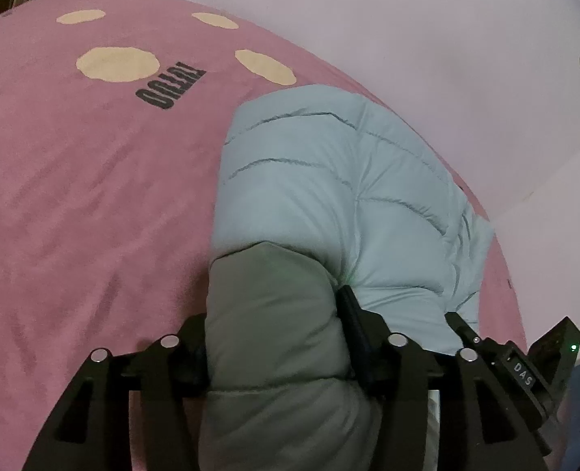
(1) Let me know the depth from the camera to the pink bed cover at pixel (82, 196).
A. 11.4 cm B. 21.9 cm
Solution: A
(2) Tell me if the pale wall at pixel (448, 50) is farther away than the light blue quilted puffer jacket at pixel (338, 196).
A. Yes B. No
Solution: A
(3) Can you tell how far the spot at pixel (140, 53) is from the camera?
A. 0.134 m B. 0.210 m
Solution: B
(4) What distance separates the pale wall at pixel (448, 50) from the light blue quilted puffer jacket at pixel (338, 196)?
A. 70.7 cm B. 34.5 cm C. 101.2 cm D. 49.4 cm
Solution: A
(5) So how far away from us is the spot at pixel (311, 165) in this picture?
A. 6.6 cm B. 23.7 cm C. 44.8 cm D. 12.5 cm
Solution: D
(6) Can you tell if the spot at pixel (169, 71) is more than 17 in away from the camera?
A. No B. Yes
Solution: A
